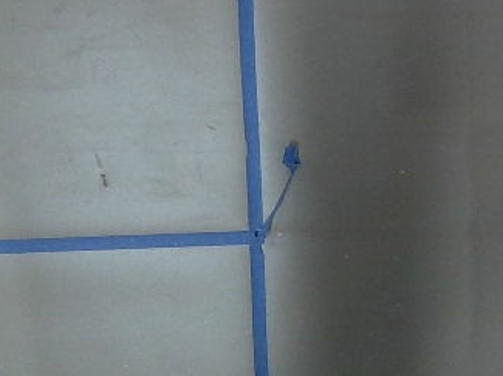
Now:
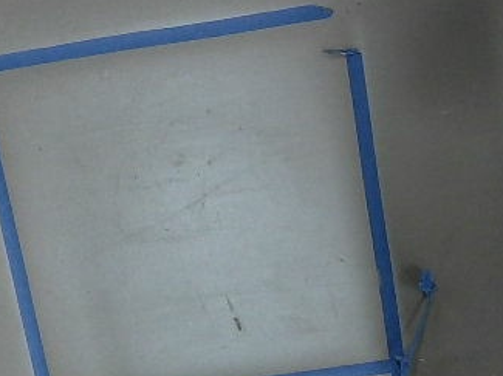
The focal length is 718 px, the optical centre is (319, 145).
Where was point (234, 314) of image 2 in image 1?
[101, 171]
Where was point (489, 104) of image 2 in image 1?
out of view
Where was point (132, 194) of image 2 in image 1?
[8, 37]
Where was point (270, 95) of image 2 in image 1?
out of view
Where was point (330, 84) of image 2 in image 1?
out of view
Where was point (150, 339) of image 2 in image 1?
[14, 186]
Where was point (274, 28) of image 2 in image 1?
out of view
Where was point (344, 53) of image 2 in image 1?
out of view
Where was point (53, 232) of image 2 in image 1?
out of view
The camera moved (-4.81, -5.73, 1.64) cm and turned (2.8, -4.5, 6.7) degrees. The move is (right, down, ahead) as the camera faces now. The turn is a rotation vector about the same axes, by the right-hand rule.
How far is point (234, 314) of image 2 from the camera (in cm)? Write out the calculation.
Match in image 1: (101, 171)
Lens distortion: small
Corrected for the turn = (101, 171) rotated by (-2.8, 4.5, -6.7) degrees = (167, 227)
Disparity in y = 227 - 314 = -87 px
Pixels from centre = 227 - 145 = 82 px
Depth = (focal length · move down - pixels from centre · move ahead) / disparity = (718 · (-5.73) - 82 · 1.64) / (-87) = (-4114.14 - 134.48) / (-87) = -4248.62 / (-87) = 48.8 cm
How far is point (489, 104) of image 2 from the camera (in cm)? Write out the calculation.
Match in image 1: out of view, so can't triangulate
Estimated depth ≈ 45.1 cm
